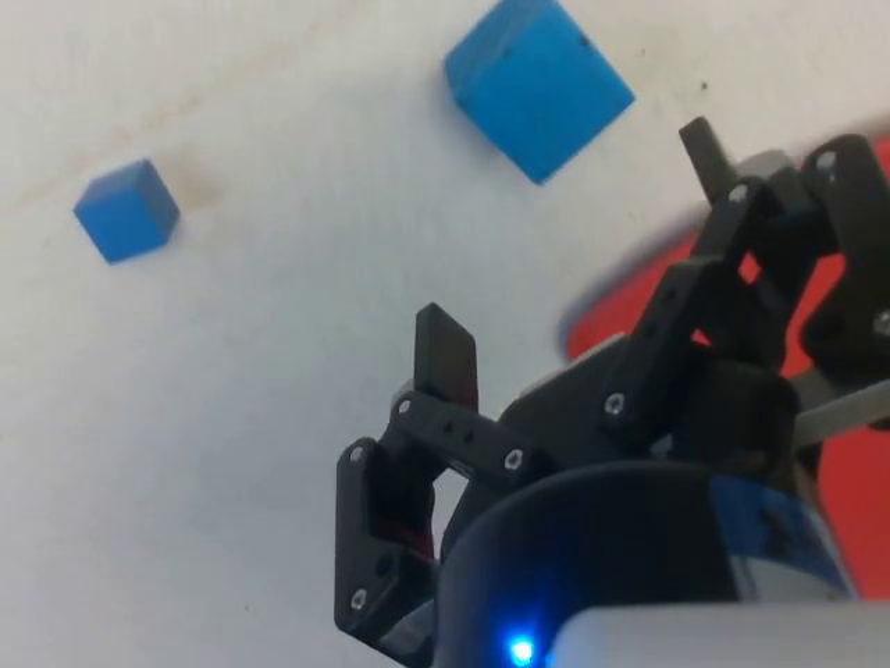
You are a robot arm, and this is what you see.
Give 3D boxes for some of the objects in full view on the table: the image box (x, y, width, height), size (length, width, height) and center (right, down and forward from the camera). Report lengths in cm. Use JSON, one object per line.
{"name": "blue cube", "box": [74, 160, 105, 103], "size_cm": [3.1, 3.0, 3.1], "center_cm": [-13.4, -5.5, 36.7]}

